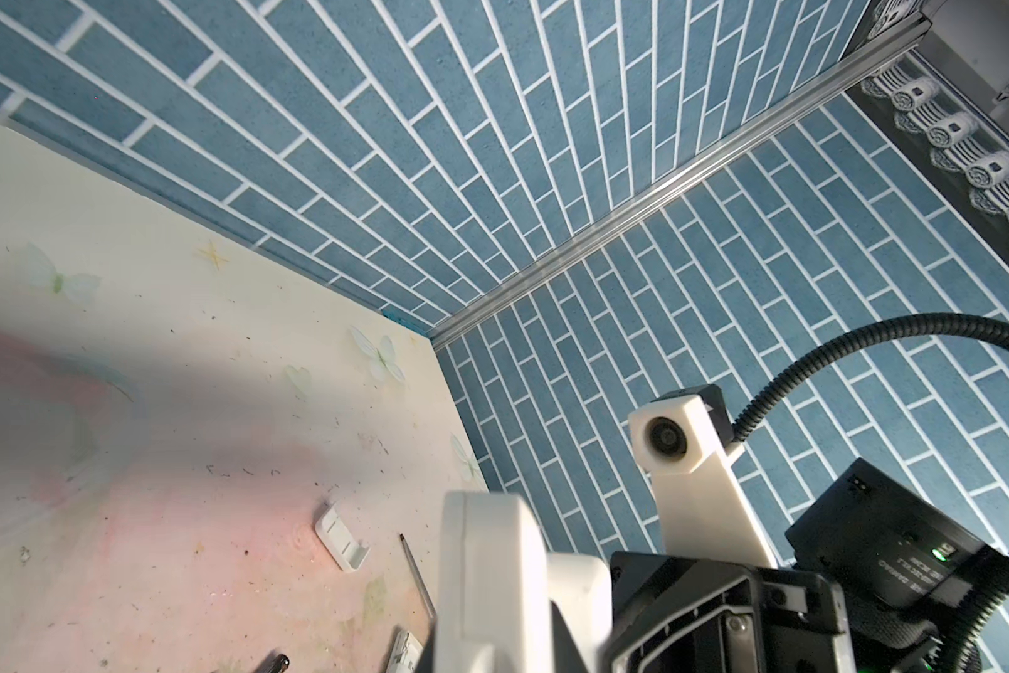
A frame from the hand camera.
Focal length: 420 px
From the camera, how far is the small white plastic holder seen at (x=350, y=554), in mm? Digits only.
392

